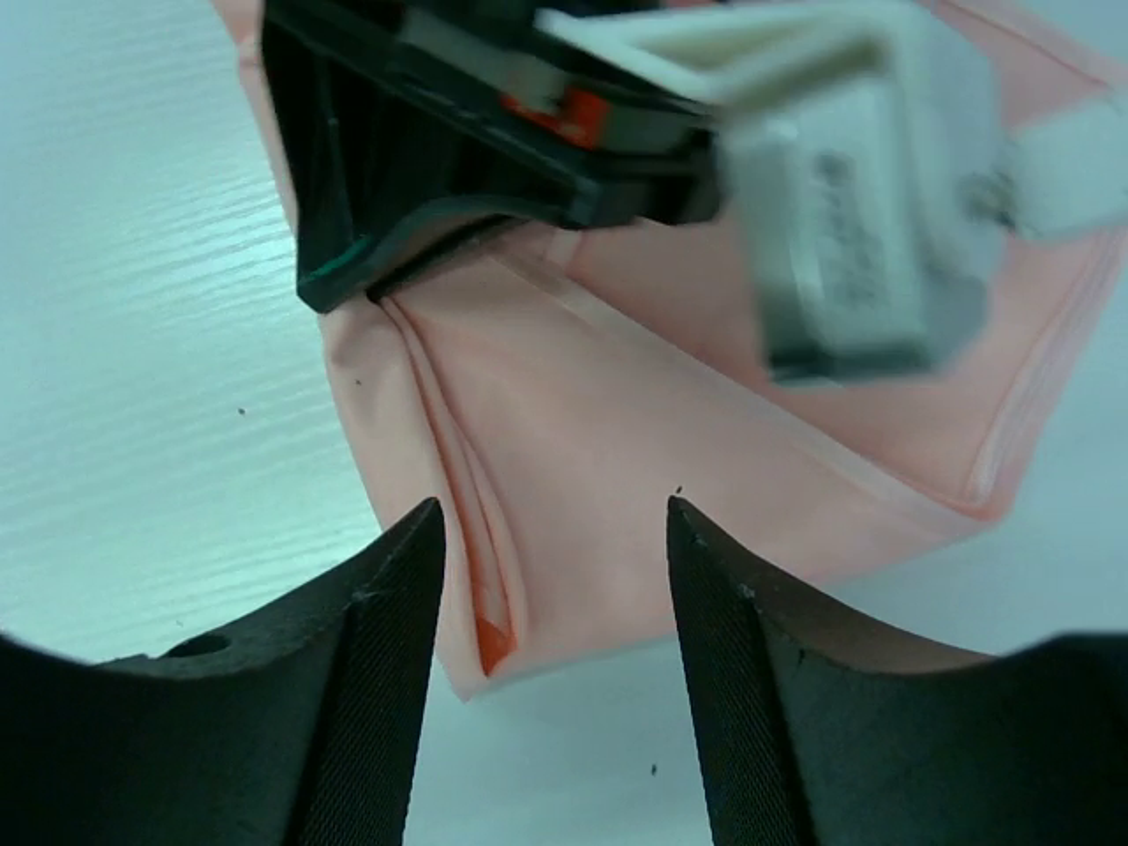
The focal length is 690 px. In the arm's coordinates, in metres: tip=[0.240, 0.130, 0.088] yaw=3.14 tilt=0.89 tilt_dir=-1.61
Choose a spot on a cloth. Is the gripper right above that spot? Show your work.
Cloth: at (561, 379)
Spot straight below the gripper: (543, 494)
Gap right in the picture: about 0.006 m
Gap up in the picture: about 0.037 m
Picture right, in the arm's axes = (cos(yaw), sin(yaw)) = (cos(3.14), sin(3.14)) = (-1.000, 0.002)
Picture up, in the arm's axes = (-sin(yaw), cos(yaw)) = (-0.002, -1.000)
Move = gap right * picture right + gap up * picture up = 0.006 * (-1.000, 0.002) + 0.037 * (-0.002, -1.000) = (-0.006, -0.037) m
Goal = tip + move = (0.240, 0.130) + (-0.006, -0.037) = (0.234, 0.093) m
Distance to move = sqrt((-0.006)^2 + (-0.037)^2) = 0.037 m
Lined up (within 0.02 m)? 0.037 >= 0.02, so no
